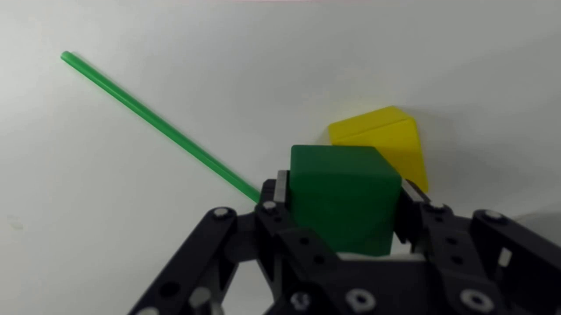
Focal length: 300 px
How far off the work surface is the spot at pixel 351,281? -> 161 mm
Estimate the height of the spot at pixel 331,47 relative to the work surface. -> 0 mm
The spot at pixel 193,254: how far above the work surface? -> 146 mm
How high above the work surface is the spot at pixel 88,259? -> 0 mm
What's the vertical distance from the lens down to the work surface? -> 223 mm
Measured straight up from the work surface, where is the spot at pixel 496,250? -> 121 mm
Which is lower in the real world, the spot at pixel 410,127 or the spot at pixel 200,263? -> The spot at pixel 410,127
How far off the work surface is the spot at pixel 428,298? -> 158 mm
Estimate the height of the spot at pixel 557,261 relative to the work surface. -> 135 mm
